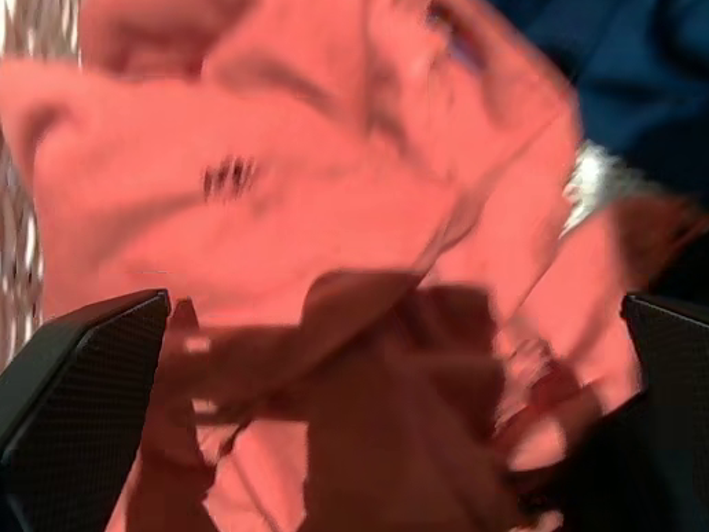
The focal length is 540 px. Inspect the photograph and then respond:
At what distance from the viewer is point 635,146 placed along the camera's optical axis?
0.206 meters

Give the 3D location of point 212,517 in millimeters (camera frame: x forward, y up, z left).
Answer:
(149, -70, 40)

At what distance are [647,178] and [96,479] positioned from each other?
0.674 ft

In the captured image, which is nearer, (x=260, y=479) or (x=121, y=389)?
(x=121, y=389)

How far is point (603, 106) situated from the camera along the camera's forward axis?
8.12 inches

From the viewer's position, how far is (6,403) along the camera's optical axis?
0.067m

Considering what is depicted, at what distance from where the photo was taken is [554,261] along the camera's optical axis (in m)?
0.184

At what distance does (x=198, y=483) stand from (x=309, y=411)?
3.7 centimetres

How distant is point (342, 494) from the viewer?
147mm

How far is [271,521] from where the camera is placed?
148mm

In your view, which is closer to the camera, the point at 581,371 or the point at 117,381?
the point at 117,381

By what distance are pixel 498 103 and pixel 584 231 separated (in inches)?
2.12

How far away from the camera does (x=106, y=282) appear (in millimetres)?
127

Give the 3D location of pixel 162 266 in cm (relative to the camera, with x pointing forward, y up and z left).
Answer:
(12.9, 0.0, 4.6)

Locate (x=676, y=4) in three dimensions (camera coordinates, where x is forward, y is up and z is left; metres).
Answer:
(0.198, 0.096, -0.118)

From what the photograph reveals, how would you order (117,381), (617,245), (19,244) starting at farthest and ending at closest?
(617,245)
(19,244)
(117,381)

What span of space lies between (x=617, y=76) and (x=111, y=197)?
0.180 metres

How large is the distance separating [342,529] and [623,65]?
186mm

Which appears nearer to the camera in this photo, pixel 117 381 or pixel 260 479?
pixel 117 381

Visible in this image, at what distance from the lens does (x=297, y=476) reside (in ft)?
0.488

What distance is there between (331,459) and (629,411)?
0.094 m

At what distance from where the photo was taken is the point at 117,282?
0.418ft

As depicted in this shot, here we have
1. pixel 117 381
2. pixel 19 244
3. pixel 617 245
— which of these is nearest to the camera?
pixel 117 381
